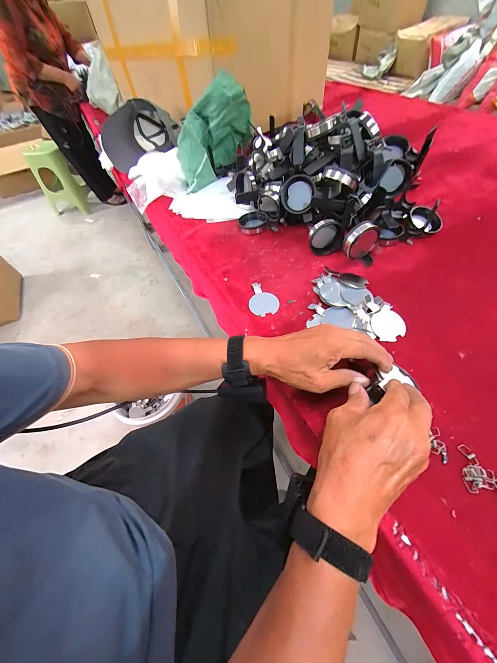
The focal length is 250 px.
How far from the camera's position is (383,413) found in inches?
9.13

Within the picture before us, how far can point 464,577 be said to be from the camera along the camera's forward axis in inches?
9.62

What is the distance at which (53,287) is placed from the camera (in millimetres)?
1443

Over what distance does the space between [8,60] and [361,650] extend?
2456 mm

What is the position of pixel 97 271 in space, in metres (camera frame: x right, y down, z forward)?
(-0.984, -0.392, 1.652)

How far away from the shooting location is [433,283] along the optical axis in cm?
46.1

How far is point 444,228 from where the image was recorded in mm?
546

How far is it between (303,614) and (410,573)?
0.150 m

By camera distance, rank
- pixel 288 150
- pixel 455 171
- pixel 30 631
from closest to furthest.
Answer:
pixel 30 631, pixel 288 150, pixel 455 171

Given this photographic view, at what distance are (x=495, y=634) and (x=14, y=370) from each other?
0.492 m

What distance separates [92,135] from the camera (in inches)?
43.64

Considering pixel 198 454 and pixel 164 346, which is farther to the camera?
pixel 198 454

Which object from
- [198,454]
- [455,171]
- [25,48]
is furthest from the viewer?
[25,48]

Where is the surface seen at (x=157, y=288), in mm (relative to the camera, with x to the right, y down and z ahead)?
(-526, -245, 1457)

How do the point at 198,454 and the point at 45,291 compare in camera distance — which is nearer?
the point at 198,454

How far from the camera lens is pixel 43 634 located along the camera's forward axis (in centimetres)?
20.2

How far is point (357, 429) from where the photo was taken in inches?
9.13

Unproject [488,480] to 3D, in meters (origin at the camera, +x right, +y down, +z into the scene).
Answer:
(0.267, 0.166, 0.281)

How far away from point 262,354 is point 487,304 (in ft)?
1.333

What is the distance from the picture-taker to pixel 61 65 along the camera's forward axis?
3.702 feet

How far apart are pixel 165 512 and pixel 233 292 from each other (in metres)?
0.369

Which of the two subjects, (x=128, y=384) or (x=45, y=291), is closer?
(x=128, y=384)

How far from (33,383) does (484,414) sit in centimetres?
52.3
